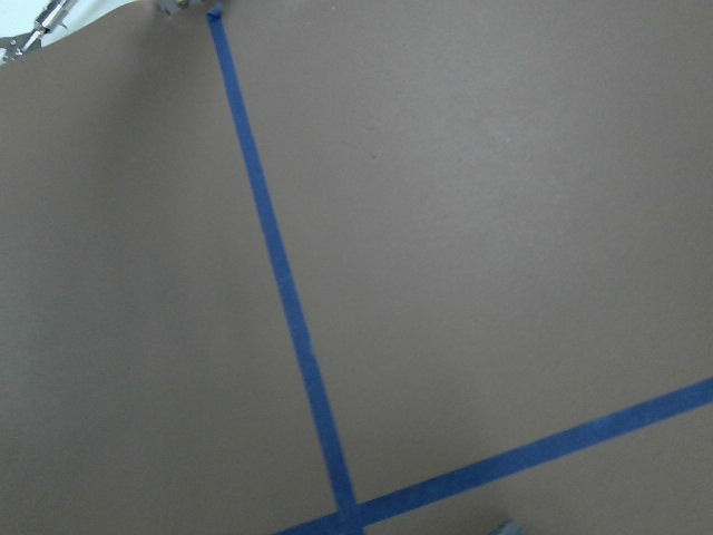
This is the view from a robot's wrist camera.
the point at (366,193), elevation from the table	0.00 m
